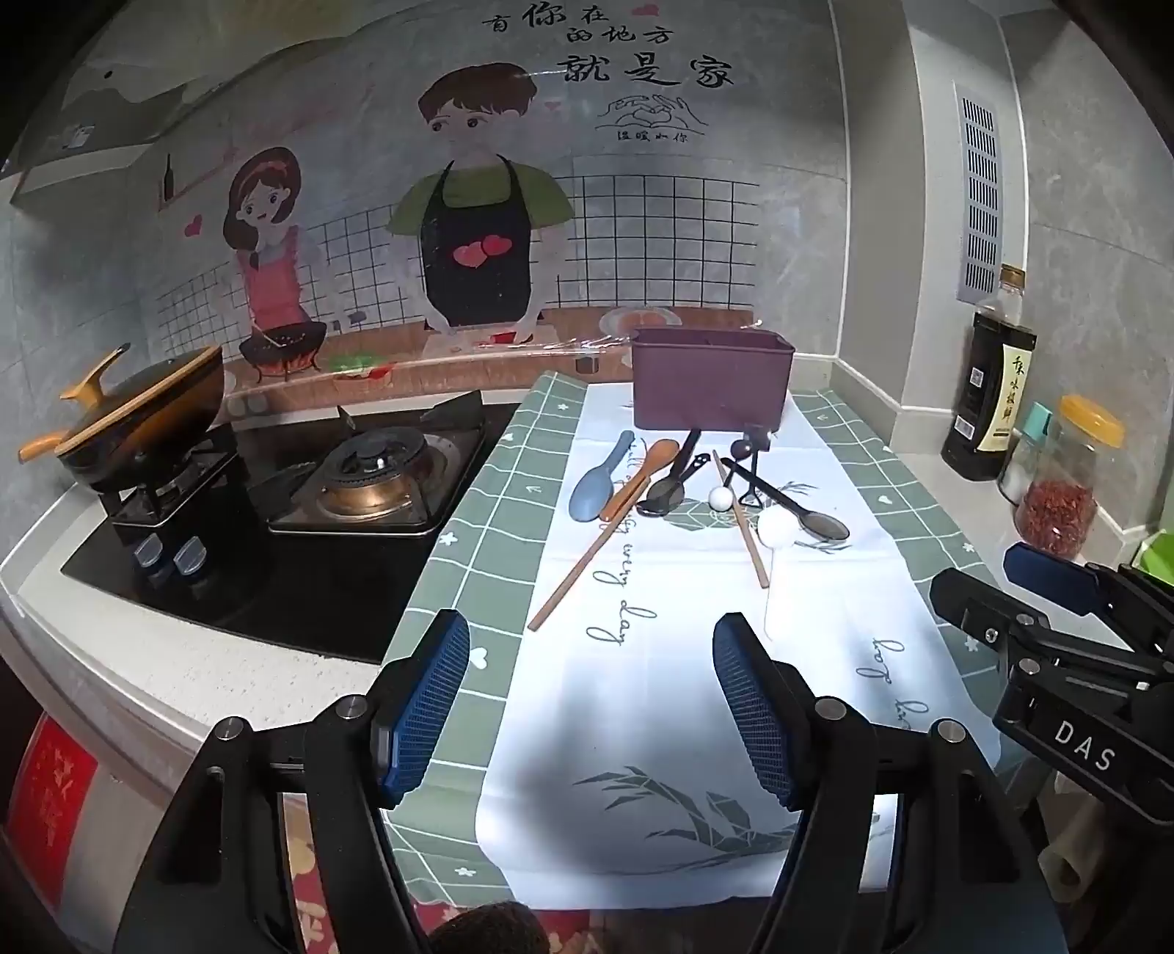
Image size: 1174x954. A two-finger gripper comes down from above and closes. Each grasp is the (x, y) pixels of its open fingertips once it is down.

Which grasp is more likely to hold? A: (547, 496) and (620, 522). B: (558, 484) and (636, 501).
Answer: B

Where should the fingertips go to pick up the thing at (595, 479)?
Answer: [[569, 487], [621, 500]]

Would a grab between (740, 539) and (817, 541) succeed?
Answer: No

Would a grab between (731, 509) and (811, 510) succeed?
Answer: No

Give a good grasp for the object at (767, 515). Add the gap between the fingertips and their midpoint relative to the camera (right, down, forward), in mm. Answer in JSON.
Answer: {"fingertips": [[737, 525], [812, 528]], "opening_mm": 67, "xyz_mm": [157, 26, 354]}

